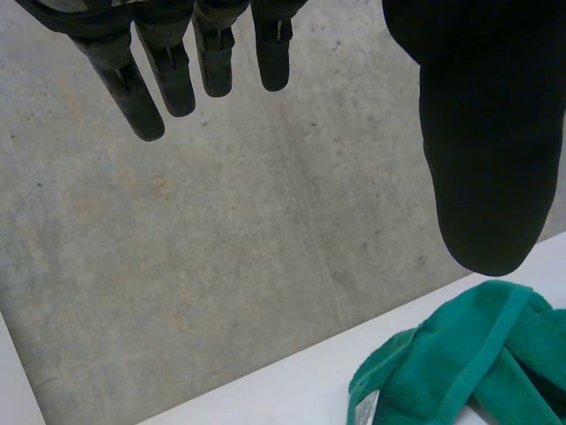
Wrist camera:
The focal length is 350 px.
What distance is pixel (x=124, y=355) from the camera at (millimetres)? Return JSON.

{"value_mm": 641}

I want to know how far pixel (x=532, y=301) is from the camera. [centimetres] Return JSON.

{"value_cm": 41.8}

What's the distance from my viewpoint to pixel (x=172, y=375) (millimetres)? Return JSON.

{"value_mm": 657}

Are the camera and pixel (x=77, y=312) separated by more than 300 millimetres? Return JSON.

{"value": true}

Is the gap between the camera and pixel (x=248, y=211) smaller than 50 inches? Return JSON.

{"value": true}

